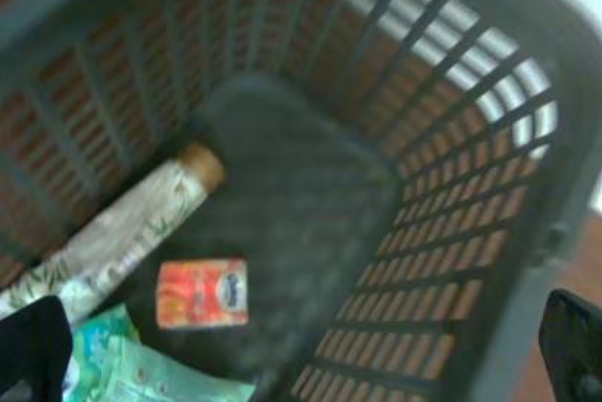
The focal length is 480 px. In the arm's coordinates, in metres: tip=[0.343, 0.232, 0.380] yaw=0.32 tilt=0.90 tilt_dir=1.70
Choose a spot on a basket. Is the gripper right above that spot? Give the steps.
Basket: at (283, 24)
Spot straight below the gripper: (210, 353)
Error right in the picture ≈ 0.038 m
Error up in the picture ≈ 0.287 m
Picture right, in the arm's axes = (cos(yaw), sin(yaw)) = (cos(0.32), sin(0.32)) = (0.949, 0.315)
Picture up, in the arm's axes = (-sin(yaw), cos(yaw)) = (-0.315, 0.949)
Move = error right × picture right + error up × picture up = 0.038 × (0.949, 0.315) + 0.287 × (-0.315, 0.949) = (-0.054, 0.284) m
New position = tip + move = (0.343, 0.232) + (-0.054, 0.284) = (0.289, 0.516) m
Length of the move = √((-0.054)² + 0.284²) = 0.289 m
Lined up (within 0.02 m)? 0.289 ≥ 0.02, so no
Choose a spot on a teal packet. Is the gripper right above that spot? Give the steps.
Teal packet: at (149, 385)
Spot straight below the gripper: (210, 353)
Error right in the picture ≈ -0.046 m
Error up in the picture ≈ -0.024 m
Picture right, in the arm's axes = (cos(yaw), sin(yaw)) = (cos(0.32), sin(0.32)) = (0.949, 0.315)
Picture up, in the arm's axes = (-sin(yaw), cos(yaw)) = (-0.315, 0.949)
Move = error right × picture right + error up × picture up = -0.046 × (0.949, 0.315) + (-0.024) × (-0.315, 0.949) = (-0.036, -0.037) m
New position = tip + move = (0.343, 0.232) + (-0.036, -0.037) = (0.307, 0.195) m
Length of the move = √((-0.036)² + (-0.037)²) = 0.052 m
Lined up (within 0.02 m)? 0.052 ≥ 0.02, so no
